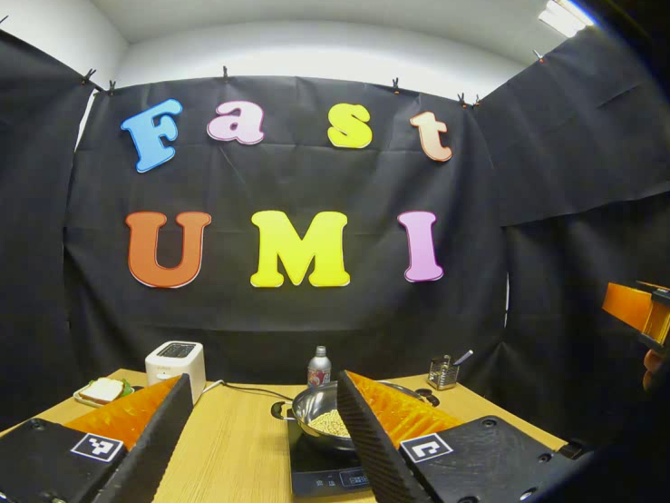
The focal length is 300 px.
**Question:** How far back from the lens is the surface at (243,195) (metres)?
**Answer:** Depth: 0.920 metres.

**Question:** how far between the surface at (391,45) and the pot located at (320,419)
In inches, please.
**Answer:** It comes to 80.5 inches.

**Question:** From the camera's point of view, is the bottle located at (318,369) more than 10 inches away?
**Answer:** yes

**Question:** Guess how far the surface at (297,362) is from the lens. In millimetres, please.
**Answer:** Depth: 902 millimetres.

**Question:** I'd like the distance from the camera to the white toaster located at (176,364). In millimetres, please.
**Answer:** Approximately 533 millimetres.

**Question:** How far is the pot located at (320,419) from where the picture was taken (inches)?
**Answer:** About 19.0 inches.

